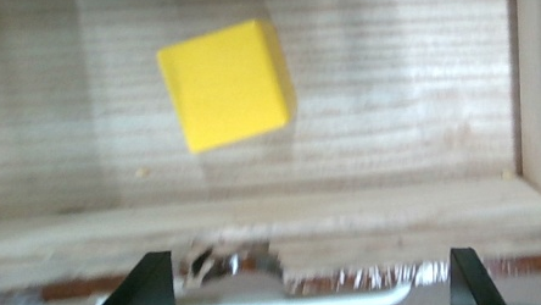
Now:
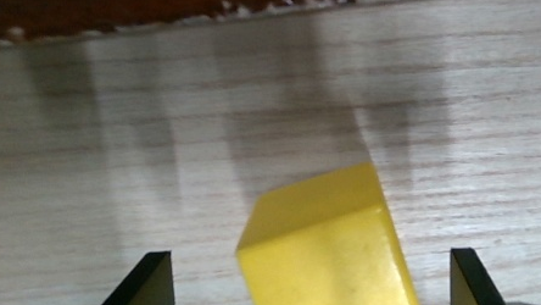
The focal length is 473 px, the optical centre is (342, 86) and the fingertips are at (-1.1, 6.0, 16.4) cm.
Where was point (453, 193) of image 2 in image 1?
[333, 50]
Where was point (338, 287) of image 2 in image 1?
[228, 75]
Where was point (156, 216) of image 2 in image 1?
[114, 62]
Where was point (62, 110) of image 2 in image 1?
out of view
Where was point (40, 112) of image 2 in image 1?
out of view
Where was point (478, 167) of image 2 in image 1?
[351, 30]
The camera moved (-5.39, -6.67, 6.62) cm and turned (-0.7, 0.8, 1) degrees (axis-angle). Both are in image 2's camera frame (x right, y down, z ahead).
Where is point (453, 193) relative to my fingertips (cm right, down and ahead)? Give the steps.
Match in image 1: (333, 50)
Lens distortion: small
With the camera's turn undone = (333, 50) rotated by (0.7, -0.8, -1) degrees = (326, 44)
Parallax in y = 44 - 193 = -149 px
Pixels from centre = 44 - 86 = -42 px
Depth = (focal length * move down - pixels from centre * move ahead) / parallax = (473 * (-6.67) - (-42) * 6.62) / (-149) = (-3154.91 - (-278.04)) / (-149) = -2876.87 / (-149) = 19.3 cm
Right of the camera = (x - centre x) * depth / focal length = (453 - 342) * 19.3 / 473 = 4.5 cm
Down from the camera = (y - centre y) * depth / focal length = (193 - 86) * 19.3 / 473 = 4.4 cm
Offset = (right, down, depth) - fingertips = (4.5, 4.4, 19.3) - (-1.1, 6.0, 16.4) = (5.6, -1.6, 2.9) cm
If I closed now, would that point be between the fingertips? no
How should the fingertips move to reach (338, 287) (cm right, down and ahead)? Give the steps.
Match in image 1: (228, 75)
Lens distortion: small
With the camera's turn undone = (228, 75) rotated by (0.7, -0.8, -1) degrees = (221, 71)
Parallax in y = 71 - 287 = -216 px
Pixels from centre = 71 - 86 = -15 px
Depth = (focal length * move down - pixels from centre * move ahead) / parallax = (473 * (-6.67) - (-15) * 6.62) / (-216) = (-3154.91 - (-99.3)) / (-216) = -3055.61 / (-216) = 14.1 cm
Right of the camera = (x - centre x) * depth / focal length = (338 - 342) * 14.1 / 473 = -0.1 cm
Down from the camera = (y - centre y) * depth / focal length = (287 - 86) * 14.1 / 473 = 6.0 cm
Offset = (right, down, depth) - fingertips = (-0.1, 6.0, 14.1) - (-1.1, 6.0, 16.4) = (1.0, 0.0, -2.3) cm
If I closed now, would that point be between the fingertips? yes
